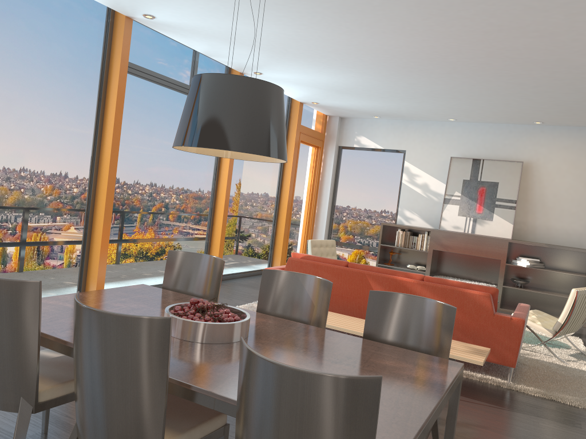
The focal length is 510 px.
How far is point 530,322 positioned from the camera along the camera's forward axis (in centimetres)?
561

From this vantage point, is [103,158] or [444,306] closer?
[444,306]

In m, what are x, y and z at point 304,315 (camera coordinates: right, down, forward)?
(0.07, 0.62, 3.10)

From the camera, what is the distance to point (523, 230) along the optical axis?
8.71 m

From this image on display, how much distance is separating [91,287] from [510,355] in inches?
168

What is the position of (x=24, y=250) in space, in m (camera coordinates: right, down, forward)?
(-2.61, 0.35, 4.95)

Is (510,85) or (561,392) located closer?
(561,392)

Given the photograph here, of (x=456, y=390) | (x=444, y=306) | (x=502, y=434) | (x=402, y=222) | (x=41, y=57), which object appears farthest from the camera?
(x=402, y=222)

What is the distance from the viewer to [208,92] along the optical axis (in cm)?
228

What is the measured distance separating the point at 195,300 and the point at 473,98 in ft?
19.6

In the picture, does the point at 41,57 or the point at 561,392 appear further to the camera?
the point at 41,57

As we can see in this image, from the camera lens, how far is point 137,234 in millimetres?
6260

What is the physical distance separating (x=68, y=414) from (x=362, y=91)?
239 inches

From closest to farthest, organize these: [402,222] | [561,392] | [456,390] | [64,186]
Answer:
[456,390] < [561,392] < [64,186] < [402,222]

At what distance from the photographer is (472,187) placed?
8.90m

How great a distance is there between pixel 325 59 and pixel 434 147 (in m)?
3.99

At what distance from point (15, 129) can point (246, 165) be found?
394cm

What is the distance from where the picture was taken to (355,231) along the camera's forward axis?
1019 centimetres

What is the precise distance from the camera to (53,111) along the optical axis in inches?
198

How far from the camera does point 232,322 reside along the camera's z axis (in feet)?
7.90

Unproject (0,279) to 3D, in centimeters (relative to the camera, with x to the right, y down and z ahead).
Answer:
(-118, 26, 205)

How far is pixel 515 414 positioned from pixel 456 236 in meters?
4.98

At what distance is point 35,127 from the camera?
4.89 m
